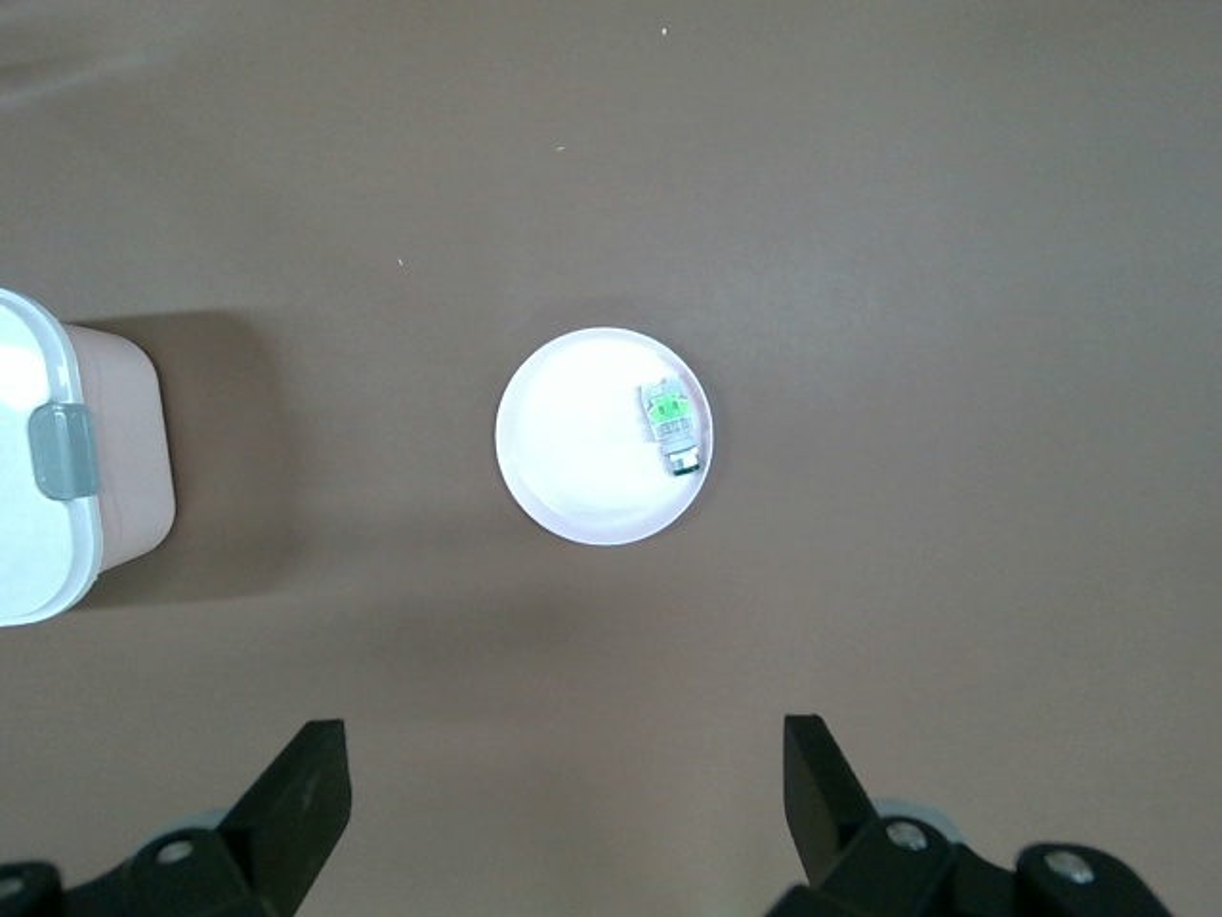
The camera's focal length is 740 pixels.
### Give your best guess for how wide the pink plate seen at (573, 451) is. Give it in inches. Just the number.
7.3

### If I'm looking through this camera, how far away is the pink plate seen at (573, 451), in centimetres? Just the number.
63.2

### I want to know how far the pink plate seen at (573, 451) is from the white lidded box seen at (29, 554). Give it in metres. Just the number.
0.398

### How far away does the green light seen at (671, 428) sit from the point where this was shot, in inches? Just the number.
24.1

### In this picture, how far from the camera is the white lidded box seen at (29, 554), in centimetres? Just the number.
50.7

